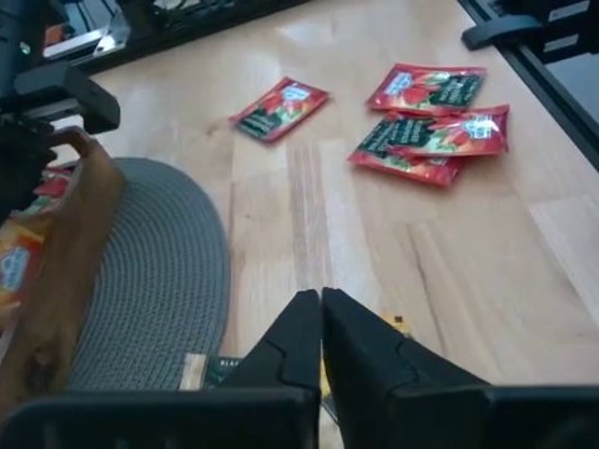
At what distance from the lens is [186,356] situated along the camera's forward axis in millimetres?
219

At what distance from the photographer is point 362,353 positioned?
6.9 centimetres

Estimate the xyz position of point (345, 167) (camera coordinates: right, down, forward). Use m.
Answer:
(0.032, -0.041, 0.297)

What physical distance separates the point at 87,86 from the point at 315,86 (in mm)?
207

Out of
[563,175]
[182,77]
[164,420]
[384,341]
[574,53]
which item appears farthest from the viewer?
[574,53]

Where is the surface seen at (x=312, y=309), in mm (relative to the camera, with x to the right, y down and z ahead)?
(3, 19, 90)

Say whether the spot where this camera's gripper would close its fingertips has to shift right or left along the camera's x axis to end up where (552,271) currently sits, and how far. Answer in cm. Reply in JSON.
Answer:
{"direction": "right", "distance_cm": 12.3}

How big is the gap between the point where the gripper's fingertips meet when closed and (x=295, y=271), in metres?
0.140

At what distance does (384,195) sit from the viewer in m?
0.271

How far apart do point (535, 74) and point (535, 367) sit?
0.755ft

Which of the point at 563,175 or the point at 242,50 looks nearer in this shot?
the point at 563,175

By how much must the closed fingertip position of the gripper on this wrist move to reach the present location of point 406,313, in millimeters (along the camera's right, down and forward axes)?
(52, 26, 104)

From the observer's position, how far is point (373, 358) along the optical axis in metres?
0.067

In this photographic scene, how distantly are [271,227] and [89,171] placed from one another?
0.157 metres

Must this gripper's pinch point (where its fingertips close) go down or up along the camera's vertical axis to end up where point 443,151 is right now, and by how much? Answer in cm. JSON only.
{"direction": "up", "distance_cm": 6.7}

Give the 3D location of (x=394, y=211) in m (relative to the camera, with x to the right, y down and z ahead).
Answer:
(0.060, -0.008, 0.259)

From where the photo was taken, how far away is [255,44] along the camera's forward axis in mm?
470

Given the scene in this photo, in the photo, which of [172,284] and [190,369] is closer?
[190,369]

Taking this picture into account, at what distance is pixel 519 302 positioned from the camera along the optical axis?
0.203m

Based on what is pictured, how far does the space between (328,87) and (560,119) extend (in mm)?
183

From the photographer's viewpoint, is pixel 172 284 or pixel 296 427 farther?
pixel 172 284

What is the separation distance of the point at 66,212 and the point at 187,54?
31.2cm

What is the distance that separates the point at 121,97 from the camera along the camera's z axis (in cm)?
47.8

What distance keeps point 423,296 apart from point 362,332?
0.495ft

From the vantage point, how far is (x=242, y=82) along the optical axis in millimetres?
420

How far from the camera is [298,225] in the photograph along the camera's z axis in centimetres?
27.3

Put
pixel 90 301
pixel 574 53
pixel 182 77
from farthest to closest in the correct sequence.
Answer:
pixel 574 53
pixel 182 77
pixel 90 301
